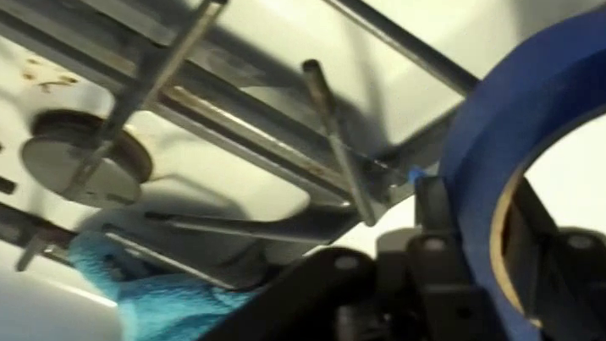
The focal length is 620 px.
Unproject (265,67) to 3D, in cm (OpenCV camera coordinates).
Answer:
(-1.6, -4.6, 27.6)

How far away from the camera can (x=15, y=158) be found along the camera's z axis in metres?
0.363

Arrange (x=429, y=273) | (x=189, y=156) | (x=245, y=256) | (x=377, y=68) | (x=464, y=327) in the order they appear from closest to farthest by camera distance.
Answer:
(x=464, y=327)
(x=429, y=273)
(x=377, y=68)
(x=189, y=156)
(x=245, y=256)

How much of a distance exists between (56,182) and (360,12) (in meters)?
0.220

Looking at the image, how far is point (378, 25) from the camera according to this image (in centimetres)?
18.7

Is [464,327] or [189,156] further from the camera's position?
[189,156]

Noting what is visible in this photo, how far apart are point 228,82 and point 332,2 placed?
0.092 m

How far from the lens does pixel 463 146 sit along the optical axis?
0.477 feet

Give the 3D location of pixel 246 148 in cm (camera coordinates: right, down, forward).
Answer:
(-2.5, -1.0, 28.1)

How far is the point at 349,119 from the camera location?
29.3cm

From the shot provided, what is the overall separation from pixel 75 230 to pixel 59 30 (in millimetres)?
184

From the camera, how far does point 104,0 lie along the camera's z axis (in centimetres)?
25.7

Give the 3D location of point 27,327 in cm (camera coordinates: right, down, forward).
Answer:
(-18.0, 10.3, 43.6)

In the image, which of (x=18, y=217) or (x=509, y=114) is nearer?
(x=509, y=114)

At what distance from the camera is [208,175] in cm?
35.5

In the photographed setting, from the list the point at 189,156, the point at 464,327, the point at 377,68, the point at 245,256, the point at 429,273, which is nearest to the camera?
the point at 464,327

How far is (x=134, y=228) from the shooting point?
38.2cm

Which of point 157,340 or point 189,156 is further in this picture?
point 157,340

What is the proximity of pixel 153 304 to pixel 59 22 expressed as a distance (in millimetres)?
184

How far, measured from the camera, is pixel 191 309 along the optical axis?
0.375 meters

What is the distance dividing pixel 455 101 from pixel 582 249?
6.22 inches

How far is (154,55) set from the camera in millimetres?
250

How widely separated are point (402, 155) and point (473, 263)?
0.455 feet
